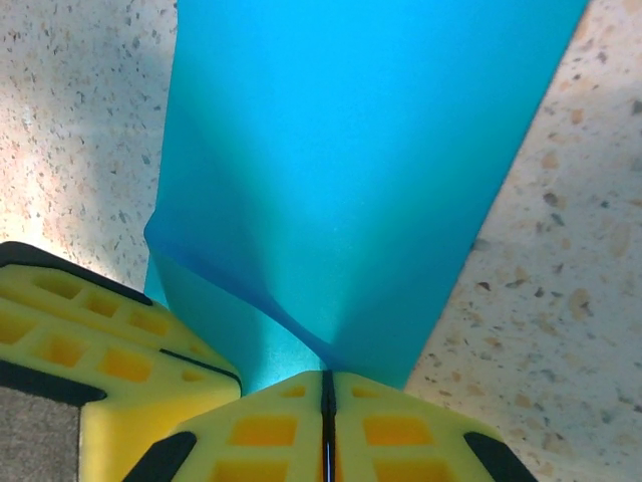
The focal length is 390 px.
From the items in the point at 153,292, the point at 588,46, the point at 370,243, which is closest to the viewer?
the point at 588,46

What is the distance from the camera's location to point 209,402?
87 millimetres

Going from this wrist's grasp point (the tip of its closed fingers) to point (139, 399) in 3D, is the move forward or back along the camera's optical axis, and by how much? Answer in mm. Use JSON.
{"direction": "back", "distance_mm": 21}

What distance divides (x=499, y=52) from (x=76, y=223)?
6.41 inches

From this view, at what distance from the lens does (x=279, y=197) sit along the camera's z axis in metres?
0.099

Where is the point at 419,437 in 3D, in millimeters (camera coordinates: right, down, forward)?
(17, 33, 66)

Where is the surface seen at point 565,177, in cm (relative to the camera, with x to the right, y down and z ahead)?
(4.2, -1.2, 6.8)

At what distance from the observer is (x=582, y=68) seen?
0.208 ft

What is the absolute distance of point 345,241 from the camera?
0.091 metres

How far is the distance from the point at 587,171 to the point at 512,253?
0.74 inches

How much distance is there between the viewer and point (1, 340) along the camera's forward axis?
0.072m

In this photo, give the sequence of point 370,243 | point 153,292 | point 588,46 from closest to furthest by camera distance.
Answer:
1. point 588,46
2. point 370,243
3. point 153,292

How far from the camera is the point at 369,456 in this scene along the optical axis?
2.21 inches

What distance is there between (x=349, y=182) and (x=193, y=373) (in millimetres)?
56

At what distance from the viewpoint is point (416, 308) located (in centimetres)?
8.6

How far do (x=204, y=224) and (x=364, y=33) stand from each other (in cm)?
6.8

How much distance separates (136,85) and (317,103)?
0.070 metres

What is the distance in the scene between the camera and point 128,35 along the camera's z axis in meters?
0.121

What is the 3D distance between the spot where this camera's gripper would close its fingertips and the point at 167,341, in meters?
0.042

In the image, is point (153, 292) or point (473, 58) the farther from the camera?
point (153, 292)

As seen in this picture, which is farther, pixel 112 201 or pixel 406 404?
pixel 112 201

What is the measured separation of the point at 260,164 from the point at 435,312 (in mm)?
56

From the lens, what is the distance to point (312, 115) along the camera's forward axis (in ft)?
0.294

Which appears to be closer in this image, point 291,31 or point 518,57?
point 518,57

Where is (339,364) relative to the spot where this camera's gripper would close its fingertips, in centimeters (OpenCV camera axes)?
(0.3, -0.4, 0.7)

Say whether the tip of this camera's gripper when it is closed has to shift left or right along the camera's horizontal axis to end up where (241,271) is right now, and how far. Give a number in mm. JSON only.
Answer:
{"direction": "left", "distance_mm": 24}

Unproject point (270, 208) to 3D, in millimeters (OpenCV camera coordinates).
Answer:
(-13, -9, 101)
